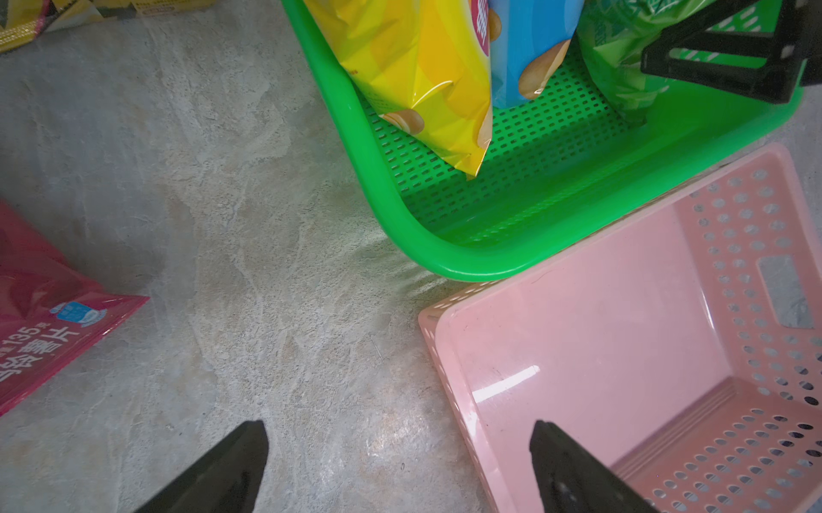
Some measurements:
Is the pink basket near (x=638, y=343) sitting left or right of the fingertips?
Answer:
In this image, the pink basket near (x=638, y=343) sits on the gripper's right.
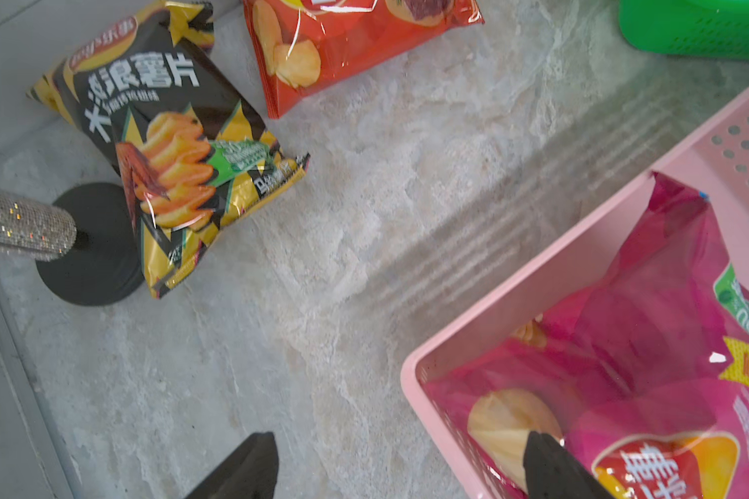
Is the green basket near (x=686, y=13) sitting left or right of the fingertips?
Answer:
In this image, the green basket near (x=686, y=13) sits on the gripper's right.
